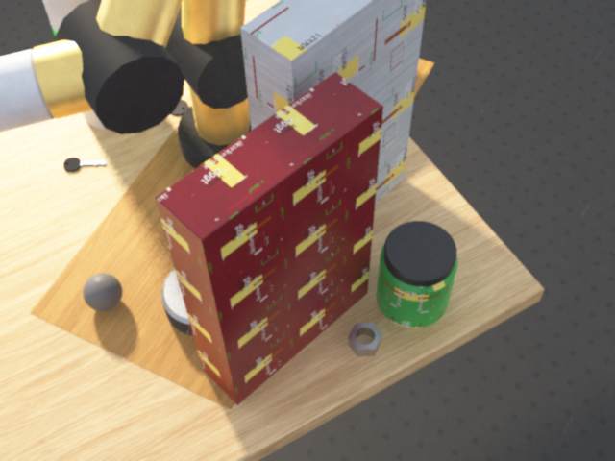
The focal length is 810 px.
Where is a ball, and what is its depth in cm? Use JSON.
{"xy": [102, 292], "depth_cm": 87.9}
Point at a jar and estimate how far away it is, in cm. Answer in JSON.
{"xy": [416, 274], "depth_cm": 81.4}
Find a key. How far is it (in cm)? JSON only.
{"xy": [78, 163], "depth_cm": 103.2}
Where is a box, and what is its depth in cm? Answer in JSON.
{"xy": [277, 233], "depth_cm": 67.3}
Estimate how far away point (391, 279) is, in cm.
83.3
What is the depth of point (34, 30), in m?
2.292
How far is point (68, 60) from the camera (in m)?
0.728
